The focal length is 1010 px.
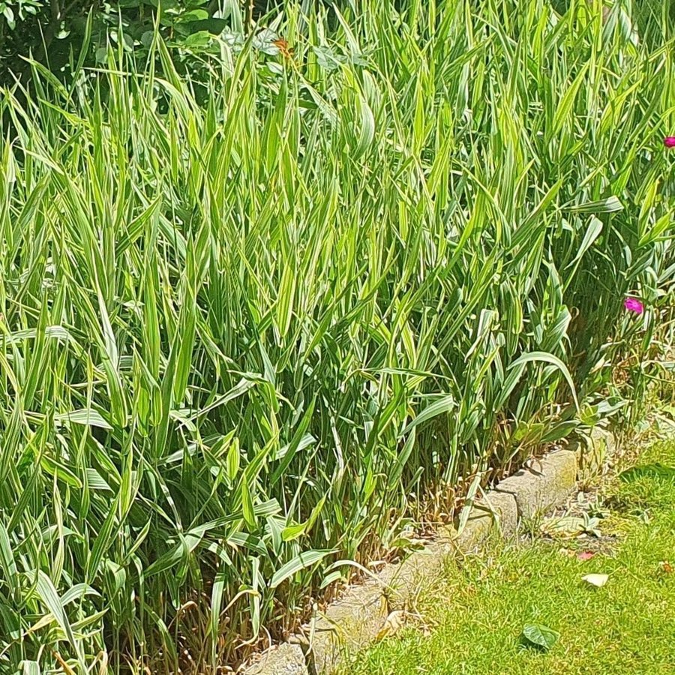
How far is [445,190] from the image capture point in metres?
2.54

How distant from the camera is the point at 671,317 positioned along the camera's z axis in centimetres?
340

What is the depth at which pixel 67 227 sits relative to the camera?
209 centimetres

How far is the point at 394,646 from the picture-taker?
2.34 meters

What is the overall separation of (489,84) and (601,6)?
0.67 m

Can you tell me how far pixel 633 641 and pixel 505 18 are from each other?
196 cm

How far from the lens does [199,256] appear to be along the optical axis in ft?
6.54

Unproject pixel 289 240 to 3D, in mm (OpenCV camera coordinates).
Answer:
(-102, -204, 2131)

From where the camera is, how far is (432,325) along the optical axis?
7.77 ft

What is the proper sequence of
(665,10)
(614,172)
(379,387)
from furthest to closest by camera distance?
(665,10), (614,172), (379,387)

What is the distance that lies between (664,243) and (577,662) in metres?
1.30

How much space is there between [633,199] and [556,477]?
84 centimetres

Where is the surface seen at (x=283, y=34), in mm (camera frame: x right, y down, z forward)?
(-181, -1025, 3420)

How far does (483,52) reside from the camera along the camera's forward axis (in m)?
3.00

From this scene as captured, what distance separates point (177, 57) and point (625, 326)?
1.65 meters

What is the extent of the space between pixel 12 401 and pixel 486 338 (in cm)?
125

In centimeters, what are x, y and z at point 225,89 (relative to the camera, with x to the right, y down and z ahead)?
(-28, -61, 251)

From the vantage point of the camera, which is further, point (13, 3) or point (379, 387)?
point (13, 3)

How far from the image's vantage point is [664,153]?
9.78 feet

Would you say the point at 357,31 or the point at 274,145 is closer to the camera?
the point at 274,145

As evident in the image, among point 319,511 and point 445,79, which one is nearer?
point 319,511

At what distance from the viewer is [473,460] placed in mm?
2730

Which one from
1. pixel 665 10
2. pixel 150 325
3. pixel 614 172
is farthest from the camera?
pixel 665 10
